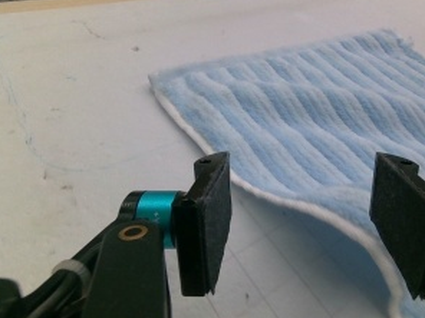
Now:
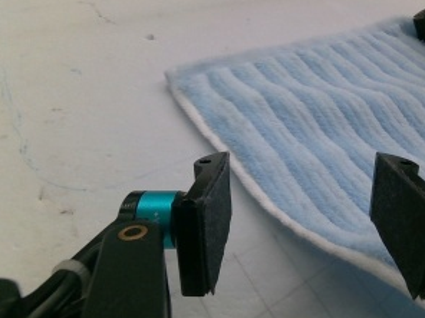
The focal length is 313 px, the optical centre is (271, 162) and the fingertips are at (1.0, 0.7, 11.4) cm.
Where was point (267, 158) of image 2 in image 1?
[233, 141]
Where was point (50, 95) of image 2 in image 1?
[50, 98]
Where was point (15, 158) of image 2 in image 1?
[22, 148]
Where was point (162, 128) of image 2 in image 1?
[146, 121]
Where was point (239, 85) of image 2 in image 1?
[211, 83]
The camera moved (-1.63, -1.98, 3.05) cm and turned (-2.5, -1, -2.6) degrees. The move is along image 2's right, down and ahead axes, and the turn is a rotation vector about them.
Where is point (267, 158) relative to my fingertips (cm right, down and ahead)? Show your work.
Match in image 1: (233, 141)
Lens distortion: small
Corrected for the turn = (233, 141) rotated by (2.5, 1, 2.6) degrees = (240, 126)
Shift in y = 126 − 158 = -32 px
Pixels from centre = 126 − 162 = -36 px
Depth = (focal length × move down − pixels from centre × move ahead) / shift = (313 × (-1.98) − (-36) × 3.05) / (-32) = (-619.74 − (-109.8)) / (-32) = -509.94 / (-32) = 15.9 cm
Right of the camera = (x − centre x) × depth / focal length = (267 − 271) × 15.9 / 313 = -0.2 cm
Down from the camera = (y − centre y) × depth / focal length = (158 − 162) × 15.9 / 313 = -0.2 cm
Offset = (right, down, depth) − fingertips = (-0.2, -0.2, 15.9) − (1.0, 0.7, 11.4) = (-1.2, -0.9, 4.5) cm
Would the fingertips close on that exact spot? no
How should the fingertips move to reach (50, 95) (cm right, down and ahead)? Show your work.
Match in image 1: (50, 98)
Lens distortion: small
Corrected for the turn = (50, 98) rotated by (2.5, 1, 2.6) degrees = (59, 75)
Shift in y = 75 − 95 = -20 px
Pixels from centre = 75 − 162 = -87 px
Depth = (focal length × move down − pixels from centre × move ahead) / shift = (313 × (-1.98) − (-87) × 3.05) / (-20) = (-619.74 − (-265.35)) / (-20) = -354.39 / (-20) = 17.7 cm
Right of the camera ≈ -12.6 cm
Down from the camera ≈ -3.9 cm
Offset = (right, down, depth) − fingertips = (-12.6, -3.9, 17.7) − (1.0, 0.7, 11.4) = (-13.6, -4.6, 6.3) cm
Would the fingertips close on that exact spot? no
